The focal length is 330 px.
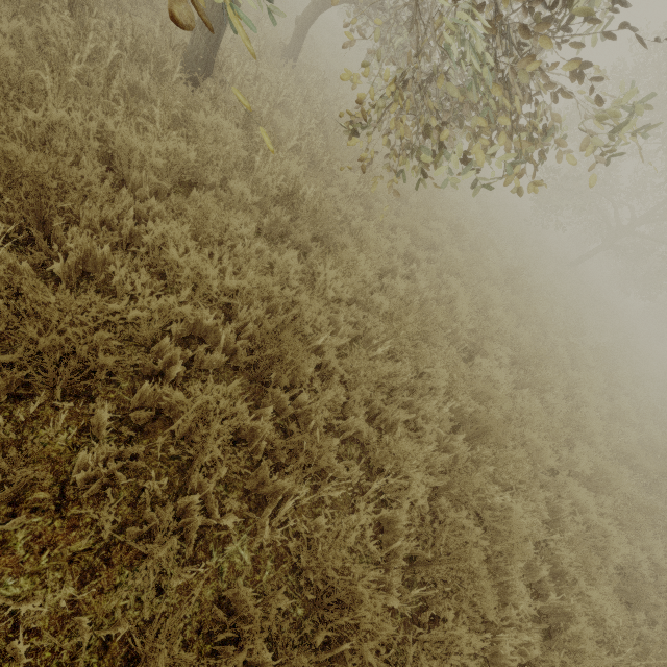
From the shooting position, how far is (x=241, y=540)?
8.32ft

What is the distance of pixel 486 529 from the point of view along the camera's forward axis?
4070 millimetres

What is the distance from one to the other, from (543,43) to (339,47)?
18998 millimetres

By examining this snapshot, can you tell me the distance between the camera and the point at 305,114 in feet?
26.3

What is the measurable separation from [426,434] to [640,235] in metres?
20.8

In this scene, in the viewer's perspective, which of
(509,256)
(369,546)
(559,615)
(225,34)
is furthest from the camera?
(509,256)

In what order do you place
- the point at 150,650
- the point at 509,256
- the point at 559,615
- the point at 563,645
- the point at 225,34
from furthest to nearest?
1. the point at 509,256
2. the point at 225,34
3. the point at 559,615
4. the point at 563,645
5. the point at 150,650

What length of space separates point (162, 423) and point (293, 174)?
4357 millimetres

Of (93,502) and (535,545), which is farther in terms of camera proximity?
(535,545)

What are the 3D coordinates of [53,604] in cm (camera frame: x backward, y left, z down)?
(-185, 155, 150)

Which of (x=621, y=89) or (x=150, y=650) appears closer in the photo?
(x=150, y=650)

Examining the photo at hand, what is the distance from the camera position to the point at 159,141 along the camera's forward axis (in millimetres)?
4016

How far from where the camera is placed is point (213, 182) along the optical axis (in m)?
4.66

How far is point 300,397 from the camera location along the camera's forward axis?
334 centimetres

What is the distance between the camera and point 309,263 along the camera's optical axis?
489 cm

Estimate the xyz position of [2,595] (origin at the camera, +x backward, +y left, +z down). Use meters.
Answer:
(-1.77, 1.75, 1.39)

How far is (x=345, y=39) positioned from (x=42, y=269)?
24.6 metres

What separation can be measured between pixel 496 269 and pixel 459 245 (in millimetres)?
1217

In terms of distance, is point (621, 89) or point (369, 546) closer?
point (369, 546)

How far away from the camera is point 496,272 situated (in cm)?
923

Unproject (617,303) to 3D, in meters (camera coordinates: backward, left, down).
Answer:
(-22.48, -19.15, -2.00)

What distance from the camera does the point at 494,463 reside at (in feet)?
14.7

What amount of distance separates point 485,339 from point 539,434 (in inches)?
80.3
